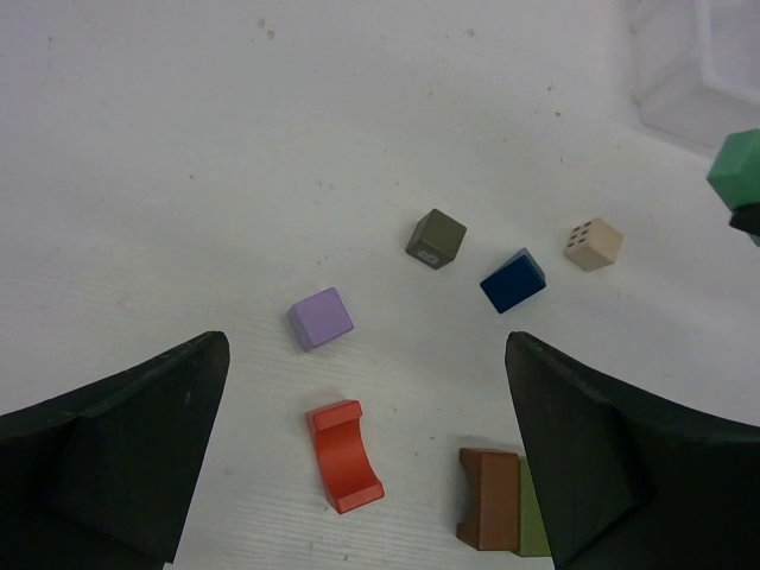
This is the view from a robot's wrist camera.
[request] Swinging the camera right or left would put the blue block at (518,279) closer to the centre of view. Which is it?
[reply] Right
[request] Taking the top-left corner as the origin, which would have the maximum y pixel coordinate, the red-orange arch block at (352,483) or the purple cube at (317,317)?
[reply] The red-orange arch block
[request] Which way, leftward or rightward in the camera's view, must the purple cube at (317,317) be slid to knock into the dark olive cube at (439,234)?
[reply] Rightward
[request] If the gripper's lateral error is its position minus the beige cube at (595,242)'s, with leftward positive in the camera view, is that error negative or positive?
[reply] Positive
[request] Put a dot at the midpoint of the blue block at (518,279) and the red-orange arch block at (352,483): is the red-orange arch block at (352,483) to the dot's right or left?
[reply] Left
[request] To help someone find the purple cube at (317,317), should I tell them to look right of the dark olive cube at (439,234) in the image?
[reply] No
